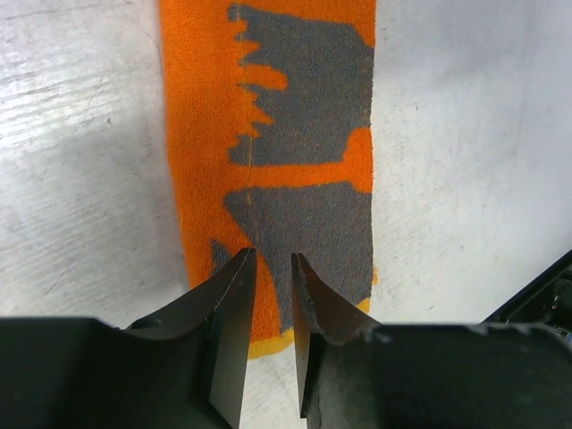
Note to self: check how much farther the point at (x=544, y=167) is from the camera than the point at (x=324, y=161). Round it. Spell it out.
Answer:
Thirteen centimetres.
Note to self: check how much farther the point at (x=290, y=29) is from the camera than the point at (x=214, y=357). Round it. Spell it out.
Answer:
Eleven centimetres.
Note to self: check how much farther the point at (x=553, y=263) is from the camera than the point at (x=65, y=304). Round it. Spell it out.
Answer:
Twenty-two centimetres.
What's the distance to the point at (x=211, y=81) from the camera position? Round it. Spell it out.
Answer:
Seventeen centimetres.
